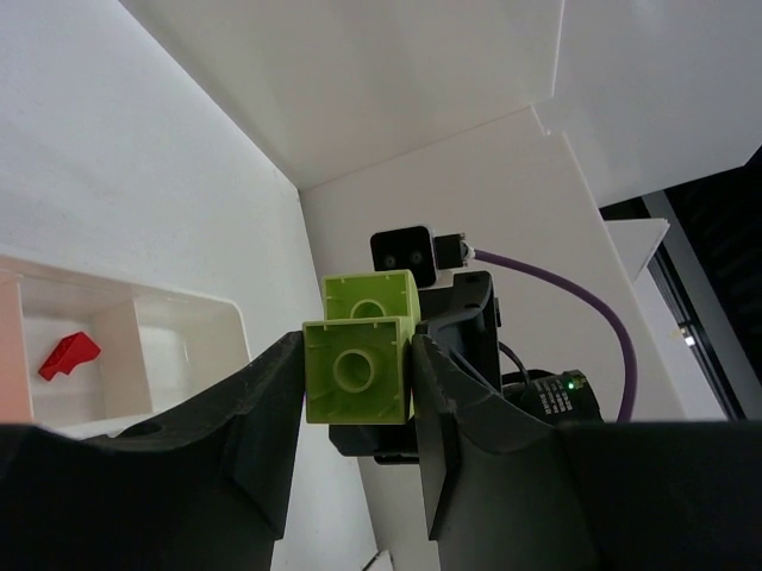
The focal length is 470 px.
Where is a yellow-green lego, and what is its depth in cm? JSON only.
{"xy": [358, 347], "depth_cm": 13.9}
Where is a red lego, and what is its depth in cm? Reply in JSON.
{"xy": [75, 350], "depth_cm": 29.6}
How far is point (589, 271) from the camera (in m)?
0.813
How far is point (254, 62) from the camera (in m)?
0.655
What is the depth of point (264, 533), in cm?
9.1
